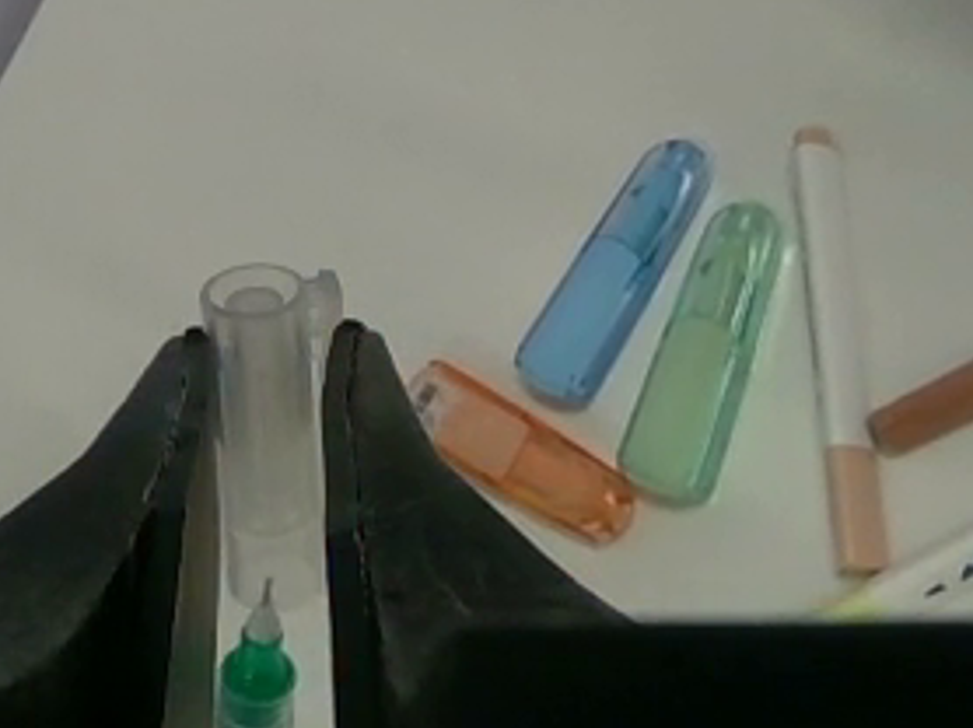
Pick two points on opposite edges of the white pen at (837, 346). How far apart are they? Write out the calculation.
Real size ≈ 12.3 cm
Opposite edges: (812, 127), (863, 572)
Size in the image = √((863 - 812)² + (572 - 127)²) = 448 px
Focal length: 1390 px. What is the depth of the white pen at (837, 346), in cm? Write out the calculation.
Depth = focal length × real size / size in the image = 1390 × 12.3 / 448 = 38.2 cm
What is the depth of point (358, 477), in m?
0.103
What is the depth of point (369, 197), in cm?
49.2
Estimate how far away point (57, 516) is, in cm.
9.6
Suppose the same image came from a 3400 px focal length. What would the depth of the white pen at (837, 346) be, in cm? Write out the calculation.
Depth = focal length × real size / size in the image = 3400 × 12.3 / 448 = 93.3 cm
